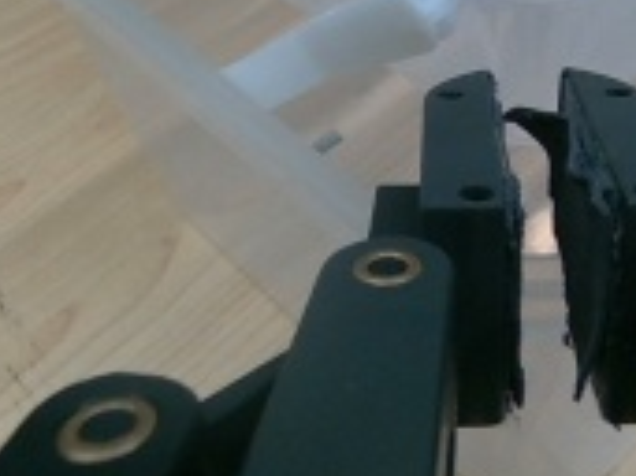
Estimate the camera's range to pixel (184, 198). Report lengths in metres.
~0.256 metres

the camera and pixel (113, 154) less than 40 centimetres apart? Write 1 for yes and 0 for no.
1

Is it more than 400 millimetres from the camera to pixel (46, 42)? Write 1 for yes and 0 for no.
0

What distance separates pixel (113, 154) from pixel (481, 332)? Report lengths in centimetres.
~22.0 centimetres

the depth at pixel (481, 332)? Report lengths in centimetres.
~8.7 centimetres

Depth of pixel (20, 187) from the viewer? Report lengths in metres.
~0.284 metres

